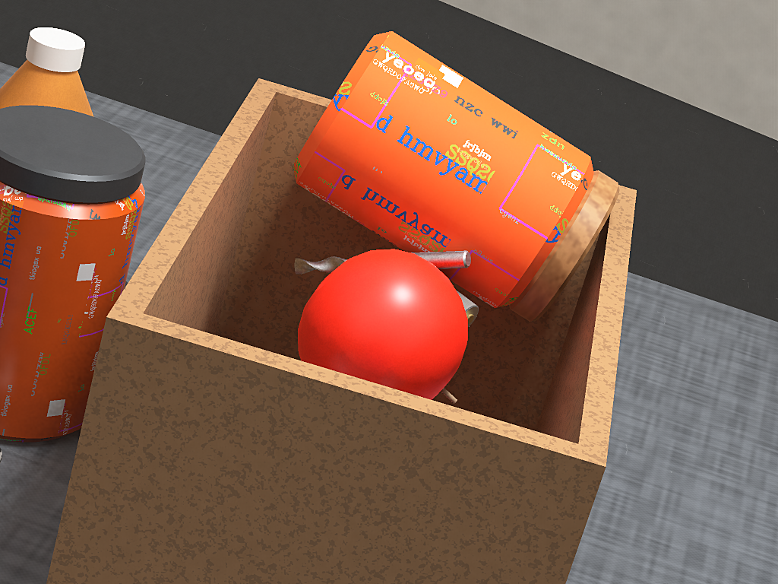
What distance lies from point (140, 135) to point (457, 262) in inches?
19.01

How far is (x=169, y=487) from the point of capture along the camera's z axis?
34.39 inches

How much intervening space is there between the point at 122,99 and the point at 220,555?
2383mm

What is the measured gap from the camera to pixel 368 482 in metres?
0.860

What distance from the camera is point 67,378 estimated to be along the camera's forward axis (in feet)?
3.494

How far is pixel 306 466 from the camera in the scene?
861 mm

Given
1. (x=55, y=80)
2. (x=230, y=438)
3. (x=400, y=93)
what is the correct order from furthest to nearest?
(x=55, y=80) → (x=400, y=93) → (x=230, y=438)

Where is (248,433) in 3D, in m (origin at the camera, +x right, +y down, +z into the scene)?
(-0.055, 0.055, 0.859)

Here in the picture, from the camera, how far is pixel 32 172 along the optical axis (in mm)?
1013

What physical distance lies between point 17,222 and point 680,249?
7.563 feet

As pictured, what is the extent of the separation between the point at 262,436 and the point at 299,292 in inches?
11.73

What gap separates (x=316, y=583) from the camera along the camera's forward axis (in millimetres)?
881

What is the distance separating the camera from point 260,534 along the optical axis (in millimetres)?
876

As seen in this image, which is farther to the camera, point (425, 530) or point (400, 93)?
point (400, 93)

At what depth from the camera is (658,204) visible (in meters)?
3.386

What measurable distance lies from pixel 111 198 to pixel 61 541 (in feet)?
0.661

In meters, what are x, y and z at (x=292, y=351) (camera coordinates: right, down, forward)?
(-0.051, 0.032, 1.165)

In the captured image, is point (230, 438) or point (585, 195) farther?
point (585, 195)

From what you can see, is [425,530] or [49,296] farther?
[49,296]

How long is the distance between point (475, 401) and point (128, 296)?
33.5 centimetres

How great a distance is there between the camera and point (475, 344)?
1.148 metres

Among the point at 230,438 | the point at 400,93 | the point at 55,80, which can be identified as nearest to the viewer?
the point at 230,438

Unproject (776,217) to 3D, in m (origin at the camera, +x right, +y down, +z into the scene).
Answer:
(0.608, -0.116, 3.464)
